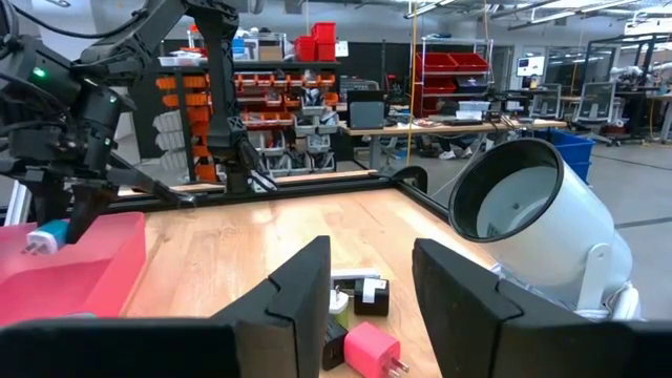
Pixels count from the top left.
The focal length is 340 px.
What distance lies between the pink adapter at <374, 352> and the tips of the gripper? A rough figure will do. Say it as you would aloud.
twenty-one centimetres
